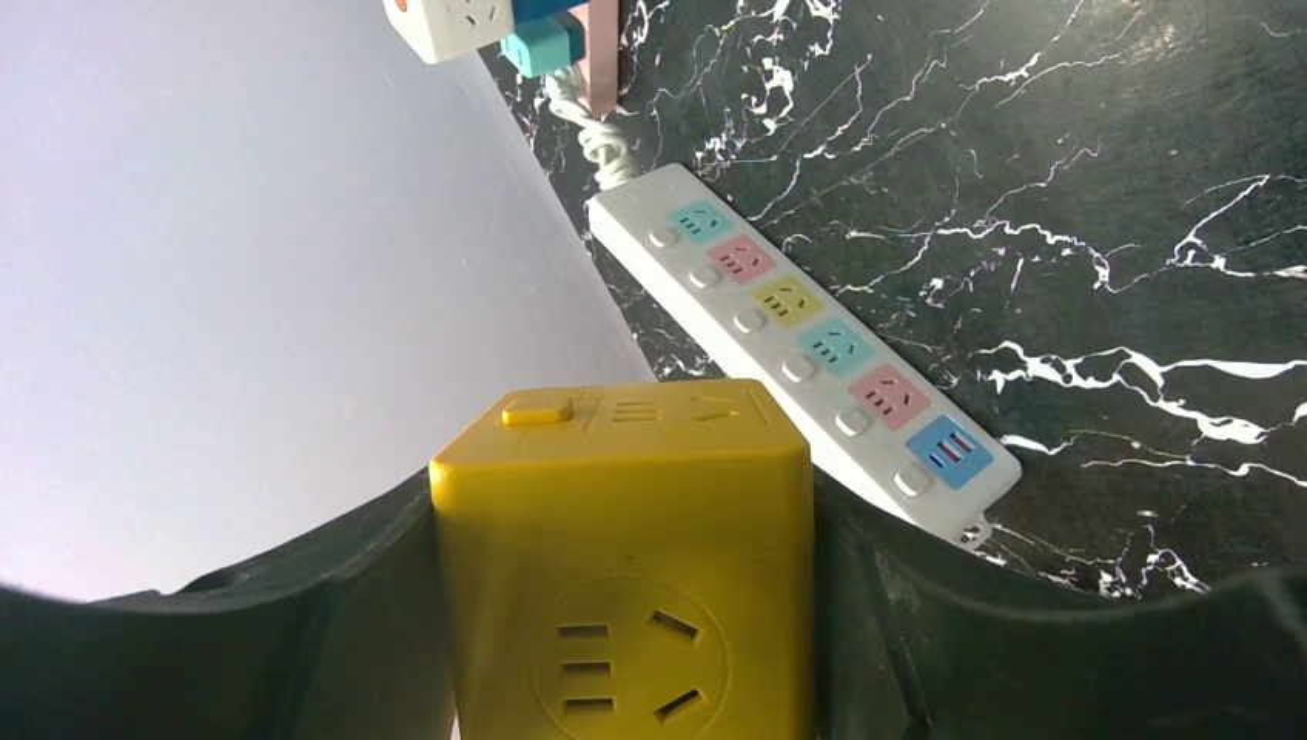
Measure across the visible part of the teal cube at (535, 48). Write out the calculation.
True span ≈ 5.4 cm
Opposite edges: (507, 58), (583, 33)
Span in pixels = sqrt((583 - 507)^2 + (58 - 33)^2) = 80 px
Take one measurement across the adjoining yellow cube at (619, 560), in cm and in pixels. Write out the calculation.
True span ≈ 5.5 cm
Opposite edges: (441, 560), (811, 560)
Span in pixels = 811 - 441 = 370 px
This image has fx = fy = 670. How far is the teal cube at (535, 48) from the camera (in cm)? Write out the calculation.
Distance = focal length * true span / span in pixels = 670 * 5.4 / 80 = 45.2 cm
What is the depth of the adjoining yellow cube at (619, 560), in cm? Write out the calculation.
Distance = focal length * true span / span in pixels = 670 * 5.5 / 370 = 10.0 cm
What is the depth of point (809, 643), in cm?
10.7
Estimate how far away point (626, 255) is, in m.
0.441
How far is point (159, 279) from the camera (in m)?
0.591
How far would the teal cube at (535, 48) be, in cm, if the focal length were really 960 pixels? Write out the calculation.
Distance = focal length * true span / span in pixels = 960 * 5.4 / 80 = 64.8 cm
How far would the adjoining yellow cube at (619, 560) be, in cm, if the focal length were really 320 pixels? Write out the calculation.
Distance = focal length * true span / span in pixels = 320 * 5.5 / 370 = 4.8 cm
